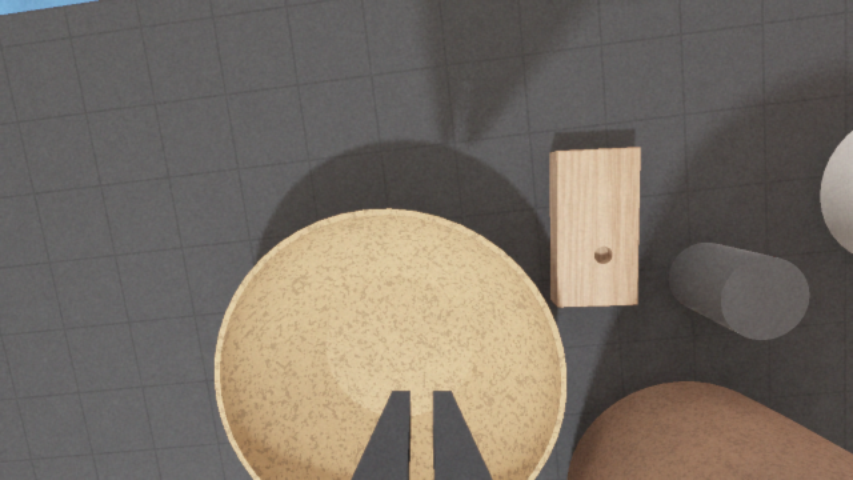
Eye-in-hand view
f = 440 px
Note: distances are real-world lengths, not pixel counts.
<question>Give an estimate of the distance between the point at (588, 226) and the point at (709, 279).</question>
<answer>46 mm</answer>
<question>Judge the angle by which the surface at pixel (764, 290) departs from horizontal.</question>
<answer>0°</answer>
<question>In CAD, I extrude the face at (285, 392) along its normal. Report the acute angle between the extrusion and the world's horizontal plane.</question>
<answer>46°</answer>
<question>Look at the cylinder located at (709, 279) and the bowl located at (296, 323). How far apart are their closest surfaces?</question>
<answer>56 mm</answer>
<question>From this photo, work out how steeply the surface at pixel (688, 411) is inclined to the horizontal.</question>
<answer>85°</answer>
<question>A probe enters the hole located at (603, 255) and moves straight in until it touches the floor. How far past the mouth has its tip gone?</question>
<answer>5 mm</answer>
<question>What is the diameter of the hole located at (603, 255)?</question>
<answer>7 mm</answer>
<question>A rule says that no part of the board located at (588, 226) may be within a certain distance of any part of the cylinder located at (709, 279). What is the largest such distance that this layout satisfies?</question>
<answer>18 mm</answer>
